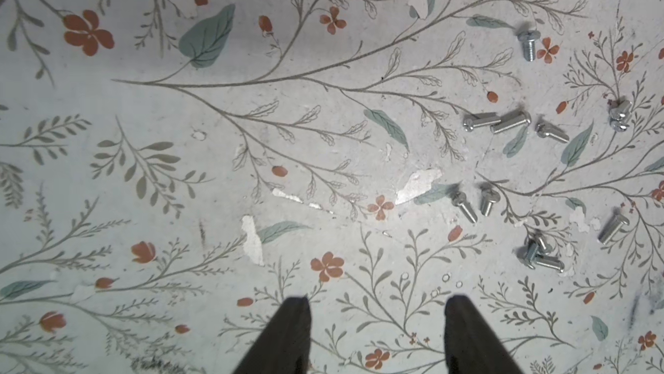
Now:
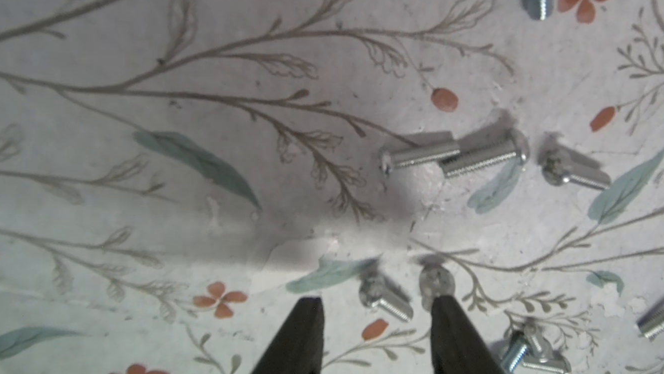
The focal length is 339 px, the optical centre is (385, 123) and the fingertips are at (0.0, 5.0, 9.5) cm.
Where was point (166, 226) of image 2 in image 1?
[366, 159]
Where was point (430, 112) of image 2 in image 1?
[486, 102]
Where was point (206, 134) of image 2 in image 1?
[393, 111]
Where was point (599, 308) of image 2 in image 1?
[575, 224]
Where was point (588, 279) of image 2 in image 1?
[566, 203]
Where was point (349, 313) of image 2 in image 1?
[442, 220]
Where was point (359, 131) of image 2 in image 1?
[456, 111]
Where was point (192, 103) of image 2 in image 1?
[390, 96]
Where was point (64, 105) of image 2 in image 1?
[341, 96]
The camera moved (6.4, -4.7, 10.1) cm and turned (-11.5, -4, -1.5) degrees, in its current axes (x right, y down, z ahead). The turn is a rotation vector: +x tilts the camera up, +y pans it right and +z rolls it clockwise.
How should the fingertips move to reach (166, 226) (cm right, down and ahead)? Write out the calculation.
Match in image 1: (366, 159)
Lens distortion: small
Corrected for the turn = (366, 159) rotated by (11.5, 4, 1.5) degrees = (390, 91)
Parallax in x = 390 - 166 = 224 px
Pixels from centre = 390 - 385 = 5 px
Depth = (focal length * move right - pixels from centre * move ahead) / parallax = (339 * 6.4 - 5 * 10.1) / 224 = (2169.6 - 50.5) / 224 = 2119.1 / 224 = 9.5 cm
Right of the camera ~ -6.1 cm
Down from the camera ~ 2.7 cm
Offset = (right, down, depth) - fingertips = (-6.1, 2.7, 9.5) - (0.0, 5.0, 9.5) = (-6.1, -2.3, 0.0) cm
Is that point where the fingertips would close? no
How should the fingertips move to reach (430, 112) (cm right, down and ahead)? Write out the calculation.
Match in image 1: (486, 102)
Lens distortion: small
Corrected for the turn = (486, 102) rotated by (11.5, 4, 1.5) degrees = (518, 34)
Parallax in x = 518 - 430 = 88 px
Pixels from centre = 518 - 385 = 133 px
Depth = (focal length * move right - pixels from centre * move ahead) / parallax = (339 * 6.4 - 133 * 10.1) / 88 = (2169.6 - 1343.3) / 88 = 826.3 / 88 = 9.4 cm
Right of the camera = (x - centre x) * depth / focal length = (430 - 385) * 9.4 / 339 = 1.2 cm
Down from the camera = (y - centre y) * depth / focal length = (112 - 123) * 9.4 / 339 = -0.3 cm
Offset = (right, down, depth) - fingertips = (1.2, -0.3, 9.4) - (0.0, 5.0, 9.5) = (1.2, -5.3, -0.1) cm
Is that point where the fingertips would close? no
